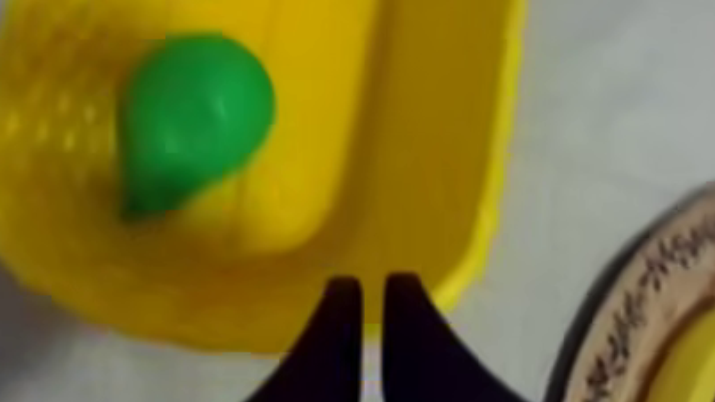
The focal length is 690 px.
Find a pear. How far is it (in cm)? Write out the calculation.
Location: (191, 118)
Edges: (190, 34), (200, 192)
Apparent size = sqrt((200 - 190)**2 + (192 - 34)**2) = 158 px
Real size ~ 7.0 cm
Distance from the camera = focal length * real size / apparent size = 690 * 7.0 / 158 = 30.6 cm
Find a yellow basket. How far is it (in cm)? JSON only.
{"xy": [493, 61], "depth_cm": 26.4}
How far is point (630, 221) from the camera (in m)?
0.382
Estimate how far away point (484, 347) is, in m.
0.355
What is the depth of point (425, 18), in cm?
32.9
